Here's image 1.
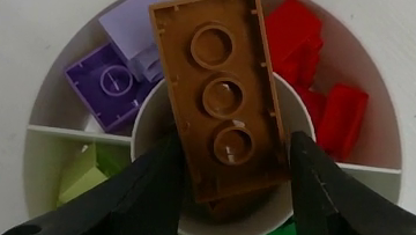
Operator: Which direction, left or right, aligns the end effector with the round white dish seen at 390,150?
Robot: Right
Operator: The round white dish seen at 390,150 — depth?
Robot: 18.8 cm
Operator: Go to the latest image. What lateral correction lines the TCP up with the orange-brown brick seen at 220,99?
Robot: 0.5 cm to the left
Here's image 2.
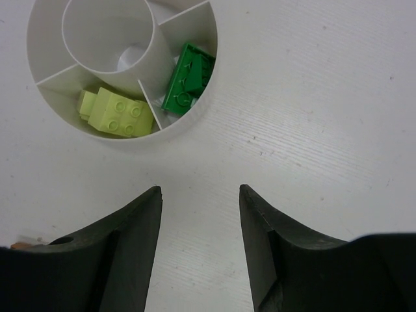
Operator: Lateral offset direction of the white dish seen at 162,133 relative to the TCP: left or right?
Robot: Left
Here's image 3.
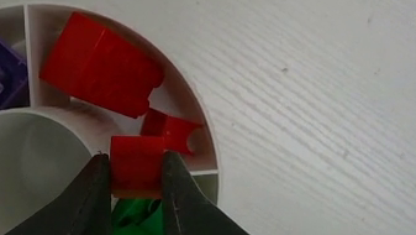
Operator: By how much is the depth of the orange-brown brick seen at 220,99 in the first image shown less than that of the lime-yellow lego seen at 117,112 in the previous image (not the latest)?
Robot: 6.3 cm
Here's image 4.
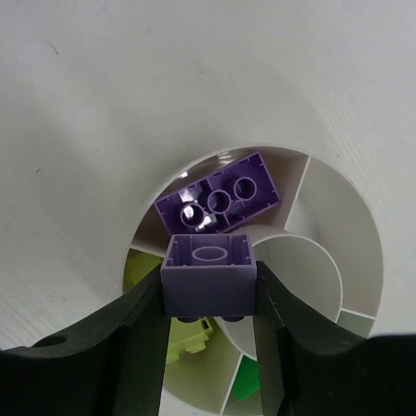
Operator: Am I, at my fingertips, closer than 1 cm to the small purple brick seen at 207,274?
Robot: No
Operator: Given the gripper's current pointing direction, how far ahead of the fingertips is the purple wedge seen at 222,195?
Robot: 5.5 cm
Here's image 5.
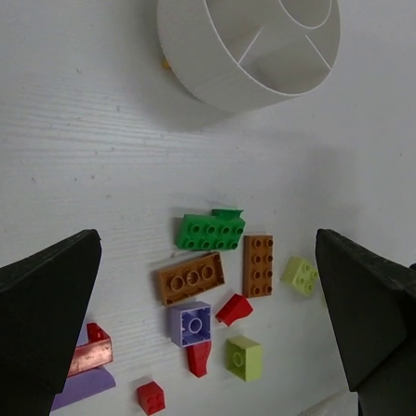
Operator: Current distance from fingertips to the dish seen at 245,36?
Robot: 19.3 cm
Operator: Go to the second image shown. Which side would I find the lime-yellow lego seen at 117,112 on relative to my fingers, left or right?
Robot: Left
